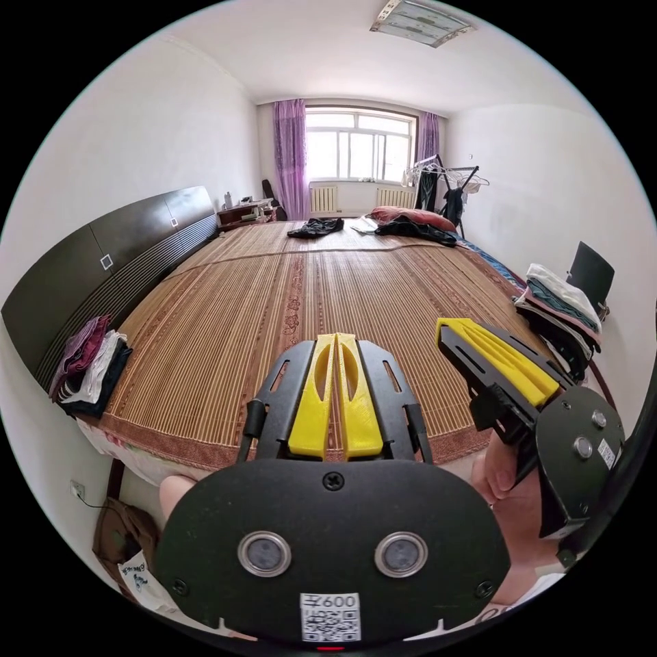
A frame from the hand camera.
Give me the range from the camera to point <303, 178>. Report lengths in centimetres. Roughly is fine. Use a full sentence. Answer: The camera is separated from point <303, 178> by 522 centimetres.
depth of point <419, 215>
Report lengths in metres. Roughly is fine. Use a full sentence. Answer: Point <419, 215> has a depth from the camera of 2.13 metres.
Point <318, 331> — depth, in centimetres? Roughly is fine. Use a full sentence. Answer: Seen from the camera, point <318, 331> lies at a depth of 92 centimetres.
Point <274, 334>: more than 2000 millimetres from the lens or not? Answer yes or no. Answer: no
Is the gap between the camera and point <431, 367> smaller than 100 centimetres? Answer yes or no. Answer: yes
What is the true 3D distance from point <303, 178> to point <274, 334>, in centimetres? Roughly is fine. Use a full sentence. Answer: The distance from point <303, 178> to point <274, 334> is 681 centimetres.
